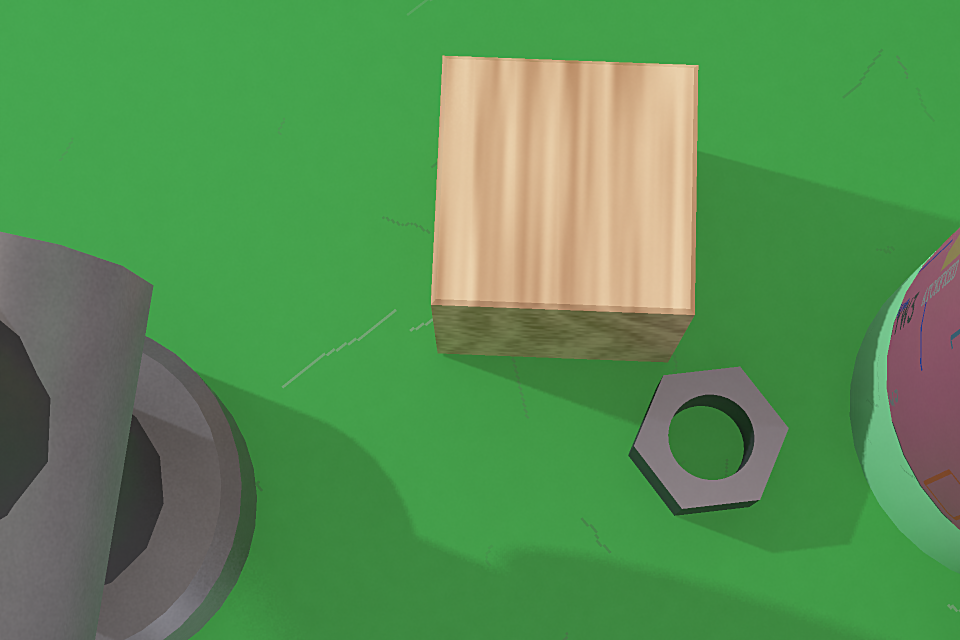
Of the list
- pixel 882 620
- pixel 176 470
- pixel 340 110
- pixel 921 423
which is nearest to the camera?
pixel 921 423

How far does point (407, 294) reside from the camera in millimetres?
428

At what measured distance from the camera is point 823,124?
437 mm

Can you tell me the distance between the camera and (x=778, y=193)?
434 millimetres

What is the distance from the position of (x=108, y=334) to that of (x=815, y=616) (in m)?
0.197

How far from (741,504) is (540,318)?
0.235ft

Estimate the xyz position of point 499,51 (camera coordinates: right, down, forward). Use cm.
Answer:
(0.5, -7.0, 44.2)

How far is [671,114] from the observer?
37.8cm

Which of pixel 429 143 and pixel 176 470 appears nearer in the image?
pixel 176 470

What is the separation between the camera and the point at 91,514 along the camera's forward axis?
29.5 cm

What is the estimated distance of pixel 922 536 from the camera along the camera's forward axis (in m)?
0.404

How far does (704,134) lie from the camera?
43.7cm

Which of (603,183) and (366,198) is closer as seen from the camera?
(603,183)

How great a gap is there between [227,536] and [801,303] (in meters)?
0.154

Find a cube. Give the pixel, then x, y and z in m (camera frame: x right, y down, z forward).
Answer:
[565,208], at (0.019, -0.024, 0.373)

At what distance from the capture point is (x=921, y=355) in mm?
352

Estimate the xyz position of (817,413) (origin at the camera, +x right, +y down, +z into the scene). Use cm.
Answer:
(8.4, 2.3, 42.2)

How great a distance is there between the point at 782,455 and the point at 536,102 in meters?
0.110
